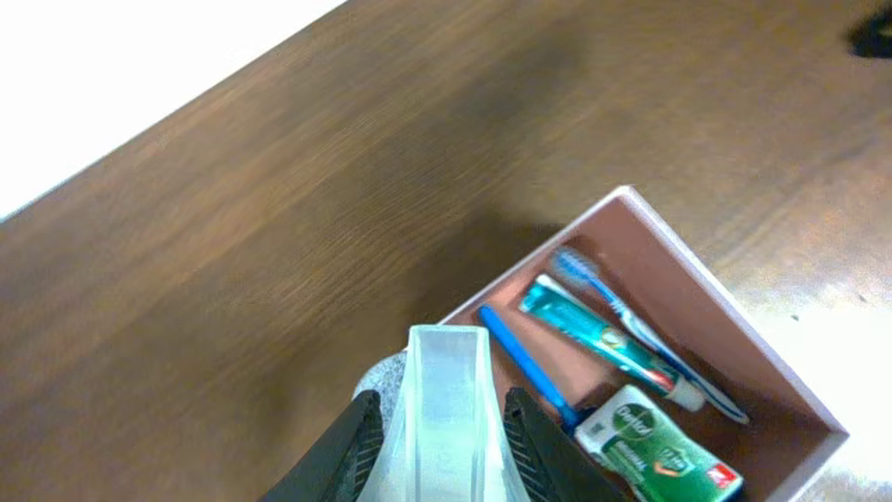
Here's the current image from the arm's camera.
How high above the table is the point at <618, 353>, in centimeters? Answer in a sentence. It's 1.5 cm up.
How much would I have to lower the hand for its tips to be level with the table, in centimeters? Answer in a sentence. The drop is 26.5 cm.
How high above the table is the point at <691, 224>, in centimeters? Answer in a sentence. Its height is 0.0 cm.
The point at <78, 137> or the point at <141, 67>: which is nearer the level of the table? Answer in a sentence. The point at <78, 137> is lower.
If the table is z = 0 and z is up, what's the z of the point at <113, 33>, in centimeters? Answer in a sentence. It's 9.7 cm up.
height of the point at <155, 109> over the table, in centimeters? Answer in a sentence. Its height is 1.7 cm.
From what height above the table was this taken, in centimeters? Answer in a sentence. The camera is at 36.5 cm.
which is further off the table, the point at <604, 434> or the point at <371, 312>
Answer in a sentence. The point at <604, 434> is higher.
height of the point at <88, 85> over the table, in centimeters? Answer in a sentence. Its height is 7.1 cm.
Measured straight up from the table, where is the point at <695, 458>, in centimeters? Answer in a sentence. It's 6.1 cm up.
